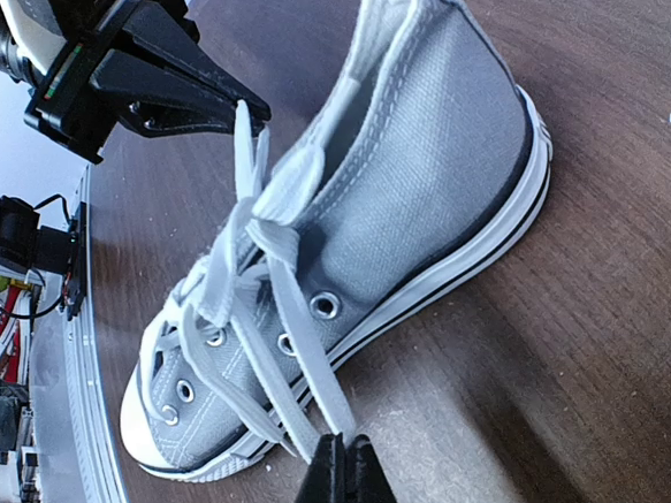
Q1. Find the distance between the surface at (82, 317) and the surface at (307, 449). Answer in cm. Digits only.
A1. 44.7

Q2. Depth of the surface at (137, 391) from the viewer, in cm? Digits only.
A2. 16.7

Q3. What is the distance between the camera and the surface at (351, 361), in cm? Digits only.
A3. 14.7

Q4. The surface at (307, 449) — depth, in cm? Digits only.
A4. 9.5

